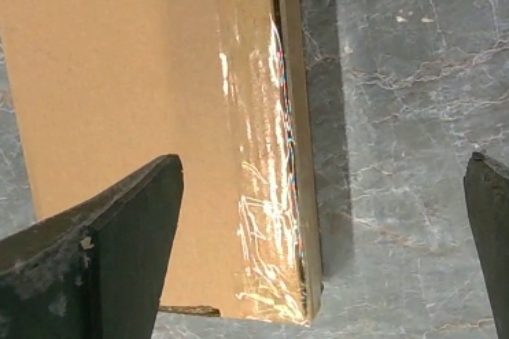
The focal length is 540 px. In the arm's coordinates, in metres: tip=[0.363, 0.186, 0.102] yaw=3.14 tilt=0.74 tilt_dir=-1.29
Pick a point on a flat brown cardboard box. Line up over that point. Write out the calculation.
Flat brown cardboard box: at (113, 21)
Going straight down, the gripper lands at: (373, 110)
Error right in the picture ~ -0.101 m
Error up in the picture ~ 0.040 m
Picture right, in the arm's axes = (cos(yaw), sin(yaw)) = (cos(3.14), sin(3.14)) = (-1.000, 0.002)
Picture up, in the arm's axes = (-sin(yaw), cos(yaw)) = (-0.002, -1.000)
Move = error right * picture right + error up * picture up = -0.101 * (-1.000, 0.002) + 0.040 * (-0.002, -1.000) = (0.101, -0.040) m
Goal = tip + move = (0.363, 0.186) + (0.101, -0.040) = (0.464, 0.146) m
Length of the move = sqrt(0.101**2 + (-0.040)**2) = 0.109 m
Lined up before moving (within 0.02 m)? 0.109 >= 0.02, so no
